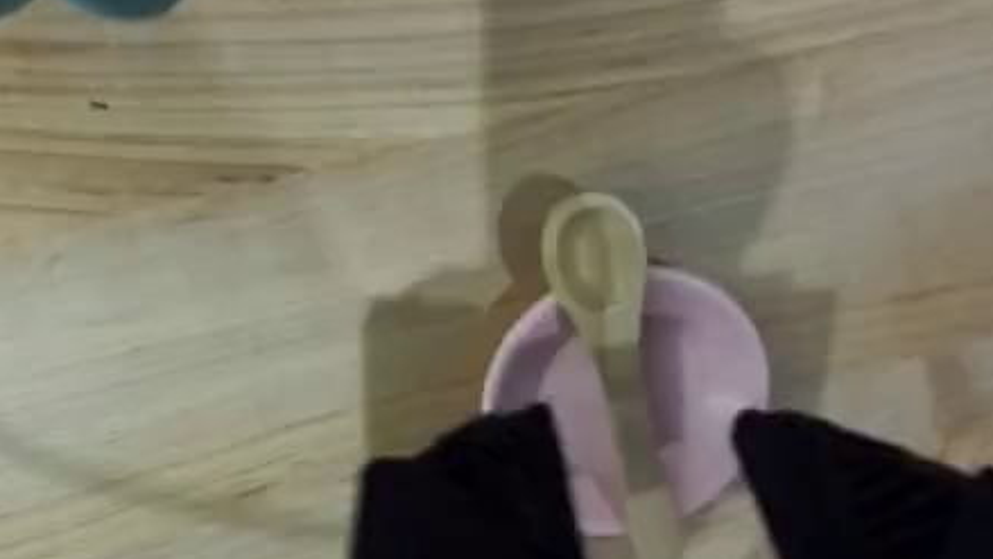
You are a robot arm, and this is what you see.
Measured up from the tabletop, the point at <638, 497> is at 0.6 inches.
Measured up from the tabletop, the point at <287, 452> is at 0.0 inches.
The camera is 8.3 inches above the tabletop.
